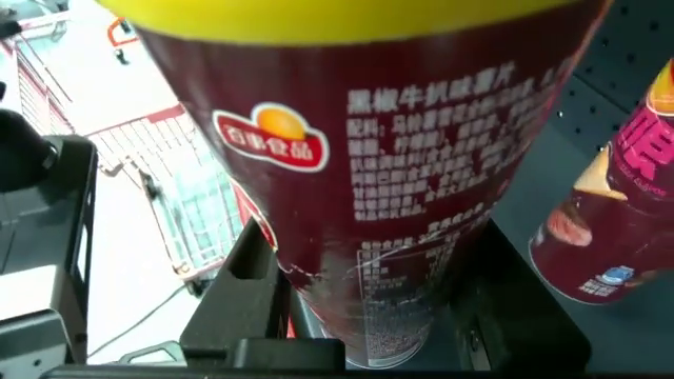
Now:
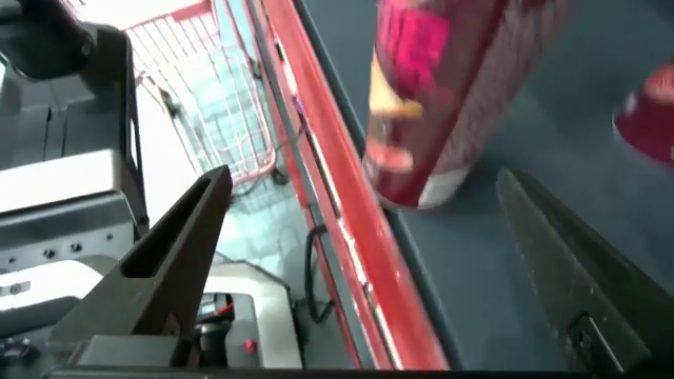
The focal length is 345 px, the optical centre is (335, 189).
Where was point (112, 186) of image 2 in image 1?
[48, 306]
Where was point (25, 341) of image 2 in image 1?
out of view
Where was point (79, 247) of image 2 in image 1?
[1, 375]
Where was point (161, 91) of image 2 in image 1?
[143, 174]
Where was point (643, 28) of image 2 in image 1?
[554, 155]
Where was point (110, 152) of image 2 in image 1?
[53, 267]
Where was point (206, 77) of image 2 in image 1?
[188, 161]
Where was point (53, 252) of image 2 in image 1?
out of view
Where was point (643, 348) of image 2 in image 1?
on the gripper
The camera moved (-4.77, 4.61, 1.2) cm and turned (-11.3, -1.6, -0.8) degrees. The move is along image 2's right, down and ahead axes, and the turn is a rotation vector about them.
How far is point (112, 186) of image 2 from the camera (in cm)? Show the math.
Match in image 1: (48, 306)
Lens distortion: small
Corrected for the turn = (48, 306) rotated by (11.3, 1.6, 0.8) degrees = (75, 229)
Disparity in y = 229 - 186 = 43 px
Pixels from centre = 229 - 189 = 40 px
Depth = (focal length * move down - pixels from centre * move ahead) / disparity = (345 * 4.61 - 40 * 1.2) / 43 = (1590.45 - 48) / 43 = 1542.45 / 43 = 35.9 cm
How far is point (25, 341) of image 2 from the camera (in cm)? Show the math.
Match in image 1: out of view, so can't triangulate
Depth ~ 31.7 cm
